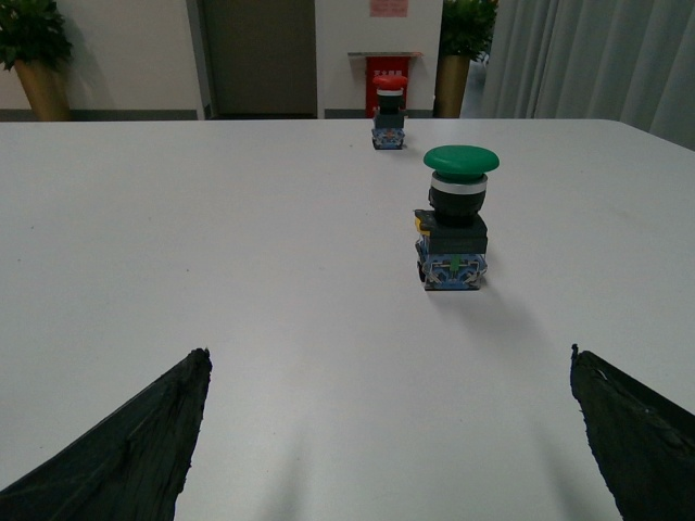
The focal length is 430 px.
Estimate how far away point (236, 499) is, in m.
0.150
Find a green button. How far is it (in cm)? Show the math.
Location: (459, 163)
Edges: (426, 164), (498, 164)
Span in pixels = 498 - 426 = 72 px
Real span ~ 3.6 cm
Distance = focal length * real span / span in pixels = 430 * 3.6 / 72 = 21.5 cm
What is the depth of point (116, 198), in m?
0.386
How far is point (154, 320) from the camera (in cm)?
23.8
